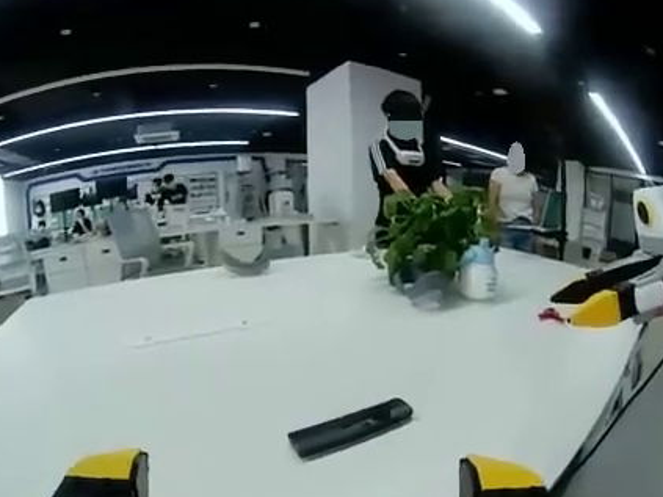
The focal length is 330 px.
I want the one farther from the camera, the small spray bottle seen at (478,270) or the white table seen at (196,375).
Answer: small spray bottle
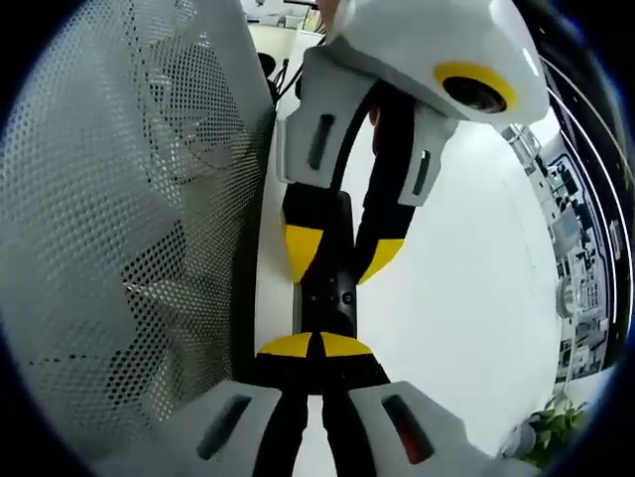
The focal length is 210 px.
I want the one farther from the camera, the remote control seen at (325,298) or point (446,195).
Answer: point (446,195)
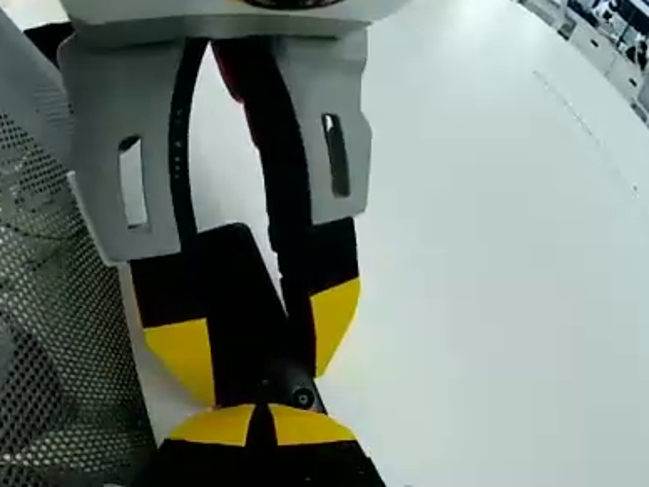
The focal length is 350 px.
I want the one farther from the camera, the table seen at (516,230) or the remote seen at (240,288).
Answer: table
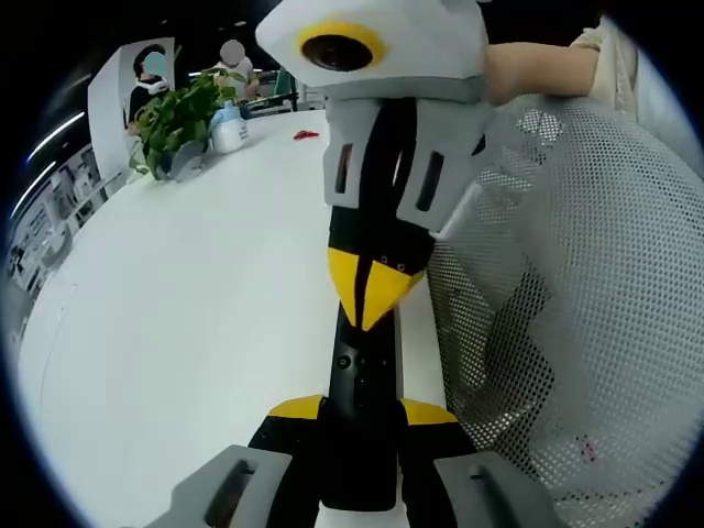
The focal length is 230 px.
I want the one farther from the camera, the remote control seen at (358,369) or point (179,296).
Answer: point (179,296)
